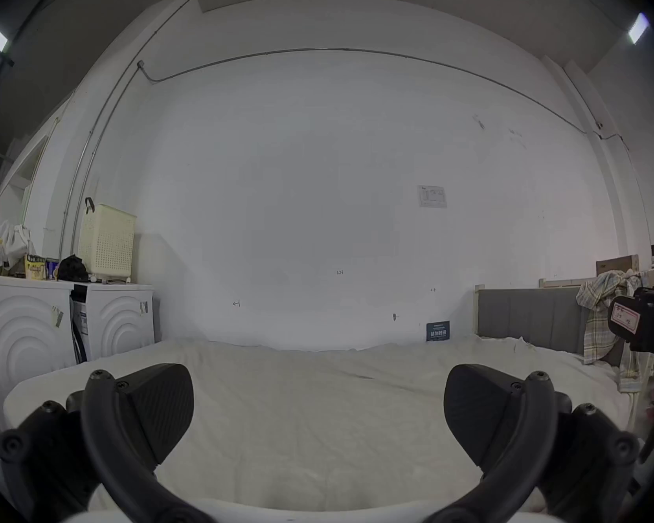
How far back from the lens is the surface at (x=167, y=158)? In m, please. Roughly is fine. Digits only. 1.4
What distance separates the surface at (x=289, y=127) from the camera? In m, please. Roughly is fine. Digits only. 1.5
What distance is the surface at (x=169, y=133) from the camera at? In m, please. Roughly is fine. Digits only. 1.4
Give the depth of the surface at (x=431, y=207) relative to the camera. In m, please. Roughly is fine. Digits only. 1.4
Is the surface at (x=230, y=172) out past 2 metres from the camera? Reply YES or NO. NO
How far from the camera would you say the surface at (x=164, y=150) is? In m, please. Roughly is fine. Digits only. 1.4
